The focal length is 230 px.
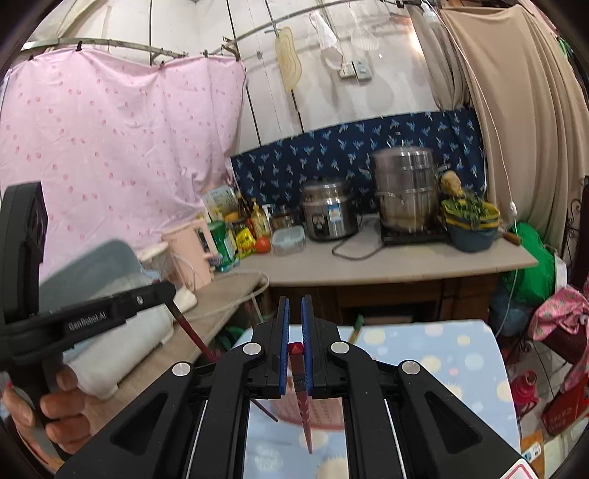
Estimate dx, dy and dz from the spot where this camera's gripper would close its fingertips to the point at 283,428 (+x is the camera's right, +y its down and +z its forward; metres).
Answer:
(-0.024, 0.301, 0.198)

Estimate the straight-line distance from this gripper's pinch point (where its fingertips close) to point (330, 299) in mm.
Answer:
823

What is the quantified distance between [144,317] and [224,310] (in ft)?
0.816

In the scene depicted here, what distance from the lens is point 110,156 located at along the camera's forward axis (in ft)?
1.877

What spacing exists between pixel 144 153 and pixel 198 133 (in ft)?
1.199

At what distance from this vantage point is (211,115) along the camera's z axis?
1026 mm

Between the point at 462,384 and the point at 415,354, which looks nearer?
the point at 462,384

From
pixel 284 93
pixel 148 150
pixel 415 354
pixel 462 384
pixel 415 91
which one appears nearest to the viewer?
pixel 462 384

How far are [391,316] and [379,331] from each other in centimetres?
69.3

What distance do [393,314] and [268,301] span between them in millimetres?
670

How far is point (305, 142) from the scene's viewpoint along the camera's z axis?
1.128 m

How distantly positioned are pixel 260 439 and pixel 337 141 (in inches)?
47.85

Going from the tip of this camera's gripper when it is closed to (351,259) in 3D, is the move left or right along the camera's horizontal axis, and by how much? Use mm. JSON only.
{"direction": "right", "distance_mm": 202}

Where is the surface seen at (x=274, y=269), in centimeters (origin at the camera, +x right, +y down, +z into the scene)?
(-8.4, 8.6, 89.7)

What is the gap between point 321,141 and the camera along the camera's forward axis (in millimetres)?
1099

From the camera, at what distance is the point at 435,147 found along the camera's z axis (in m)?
0.923

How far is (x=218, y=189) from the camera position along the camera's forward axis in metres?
1.250

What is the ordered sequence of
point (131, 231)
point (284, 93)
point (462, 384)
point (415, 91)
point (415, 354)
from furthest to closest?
point (284, 93)
point (415, 91)
point (131, 231)
point (415, 354)
point (462, 384)

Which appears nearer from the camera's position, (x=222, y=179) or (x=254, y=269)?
(x=254, y=269)

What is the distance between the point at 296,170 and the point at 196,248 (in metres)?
0.710

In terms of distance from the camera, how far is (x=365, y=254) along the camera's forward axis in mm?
836

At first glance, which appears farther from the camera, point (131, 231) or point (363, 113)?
point (363, 113)

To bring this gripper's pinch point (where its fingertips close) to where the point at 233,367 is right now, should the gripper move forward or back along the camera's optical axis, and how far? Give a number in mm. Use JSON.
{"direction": "back", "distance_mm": 63}

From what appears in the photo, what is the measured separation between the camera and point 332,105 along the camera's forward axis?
1091 millimetres

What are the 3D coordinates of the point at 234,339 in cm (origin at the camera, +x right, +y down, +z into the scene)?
(-24.0, 35.8, 81.5)

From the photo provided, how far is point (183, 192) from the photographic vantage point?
981mm

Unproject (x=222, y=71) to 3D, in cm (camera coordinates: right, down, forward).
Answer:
(-42.9, -102.3, 98.0)
